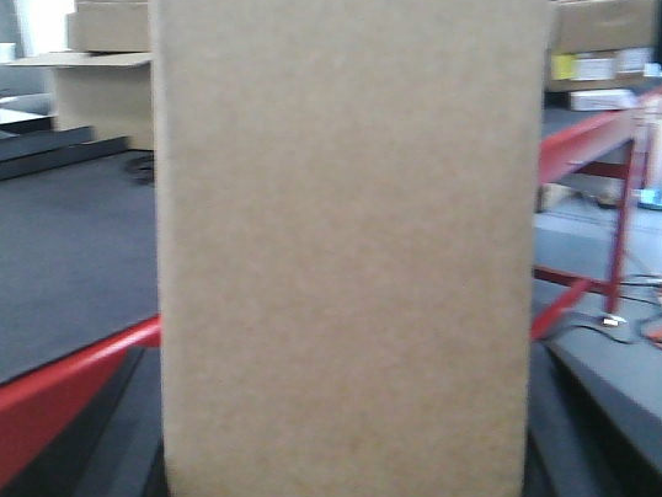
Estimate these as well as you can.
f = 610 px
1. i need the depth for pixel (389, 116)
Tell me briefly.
In camera coordinates, pixel (389, 116) has a depth of 2.7 inches.
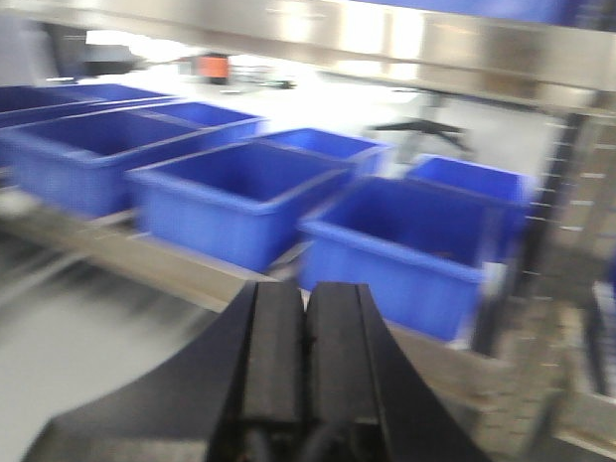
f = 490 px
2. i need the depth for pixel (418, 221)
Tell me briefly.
In camera coordinates, pixel (418, 221) has a depth of 56.4 inches.
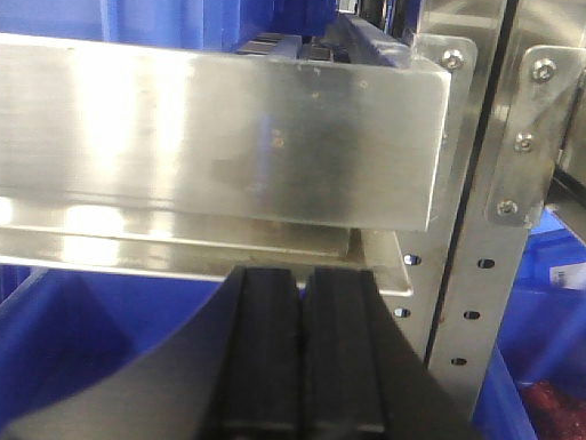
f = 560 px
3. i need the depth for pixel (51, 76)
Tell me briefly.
In camera coordinates, pixel (51, 76) has a depth of 8.4 inches.
